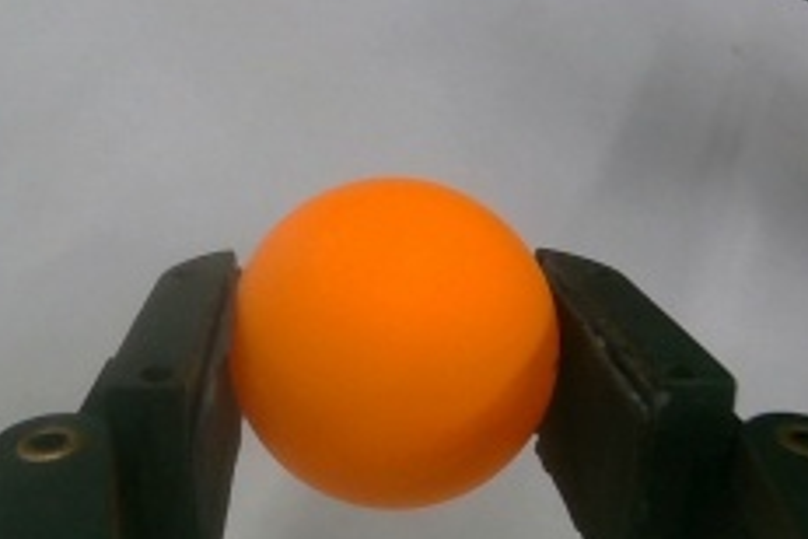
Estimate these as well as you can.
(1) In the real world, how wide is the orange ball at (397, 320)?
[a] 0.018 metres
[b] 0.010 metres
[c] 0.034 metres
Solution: c
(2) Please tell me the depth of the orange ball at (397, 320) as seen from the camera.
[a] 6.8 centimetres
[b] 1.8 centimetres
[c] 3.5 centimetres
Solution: a
